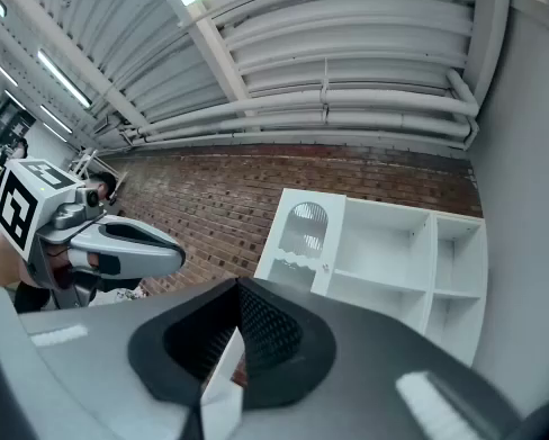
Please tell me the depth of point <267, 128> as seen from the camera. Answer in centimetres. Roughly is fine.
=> 131 centimetres.
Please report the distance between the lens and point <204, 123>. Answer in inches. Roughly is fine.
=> 55 inches.
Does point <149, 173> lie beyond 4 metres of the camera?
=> No.
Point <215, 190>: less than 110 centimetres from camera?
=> No.
